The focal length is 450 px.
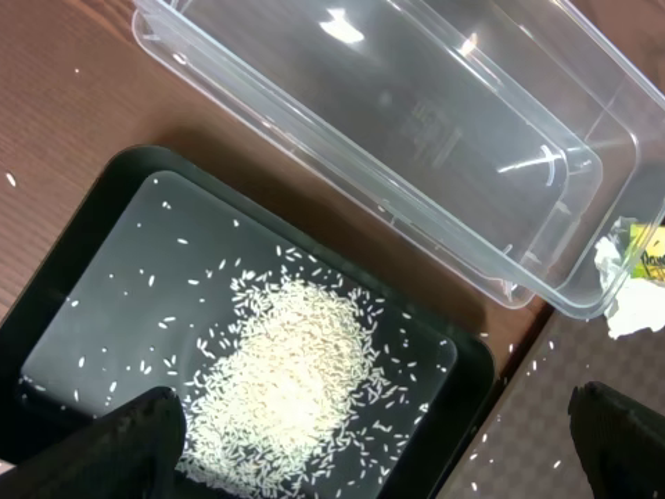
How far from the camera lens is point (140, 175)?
28.2 centimetres

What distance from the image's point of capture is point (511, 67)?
0.307 metres

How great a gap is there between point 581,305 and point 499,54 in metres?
0.184

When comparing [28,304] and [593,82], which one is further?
[28,304]

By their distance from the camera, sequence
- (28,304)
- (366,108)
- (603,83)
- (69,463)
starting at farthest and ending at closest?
(366,108), (28,304), (603,83), (69,463)

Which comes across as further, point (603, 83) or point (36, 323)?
point (36, 323)

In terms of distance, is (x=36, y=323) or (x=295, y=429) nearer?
(x=36, y=323)

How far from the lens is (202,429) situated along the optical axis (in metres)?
0.301

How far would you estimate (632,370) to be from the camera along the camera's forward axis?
35.2cm

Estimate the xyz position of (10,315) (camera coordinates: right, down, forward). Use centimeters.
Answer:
(-17.9, 3.7, 26.7)

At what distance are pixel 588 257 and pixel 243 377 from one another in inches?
9.13

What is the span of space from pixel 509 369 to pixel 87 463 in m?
0.322

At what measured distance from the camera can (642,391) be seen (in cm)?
35.5

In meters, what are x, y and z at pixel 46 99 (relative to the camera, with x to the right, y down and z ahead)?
(-0.168, -0.089, 0.281)

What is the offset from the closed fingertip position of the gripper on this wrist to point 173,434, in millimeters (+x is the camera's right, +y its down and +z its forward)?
(-41, 5, 3)

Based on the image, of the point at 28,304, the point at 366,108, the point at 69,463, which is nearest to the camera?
the point at 69,463

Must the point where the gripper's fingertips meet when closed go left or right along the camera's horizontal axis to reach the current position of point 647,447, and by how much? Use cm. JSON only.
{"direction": "right", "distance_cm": 3.9}

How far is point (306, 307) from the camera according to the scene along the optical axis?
307mm

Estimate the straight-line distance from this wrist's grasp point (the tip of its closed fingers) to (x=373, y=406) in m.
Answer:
0.237

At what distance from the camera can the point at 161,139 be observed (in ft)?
0.954

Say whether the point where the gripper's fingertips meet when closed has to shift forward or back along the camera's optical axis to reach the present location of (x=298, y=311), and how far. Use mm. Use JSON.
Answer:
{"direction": "forward", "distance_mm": 211}

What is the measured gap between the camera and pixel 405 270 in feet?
1.046

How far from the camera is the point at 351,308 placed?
1.024ft

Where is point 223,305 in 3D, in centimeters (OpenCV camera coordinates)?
(-6.9, 3.6, 29.9)

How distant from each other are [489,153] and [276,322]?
0.637 ft

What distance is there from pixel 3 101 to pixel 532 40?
310 mm

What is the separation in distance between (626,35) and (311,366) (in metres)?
0.360
